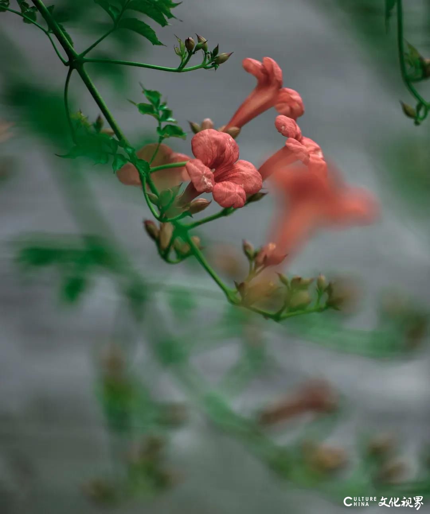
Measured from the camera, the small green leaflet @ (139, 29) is 563 millimeters away.
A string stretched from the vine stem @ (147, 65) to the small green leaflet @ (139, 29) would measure 31 millimeters.
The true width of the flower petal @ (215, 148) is 25 millimeters.
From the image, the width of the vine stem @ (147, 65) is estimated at 3 millimeters.
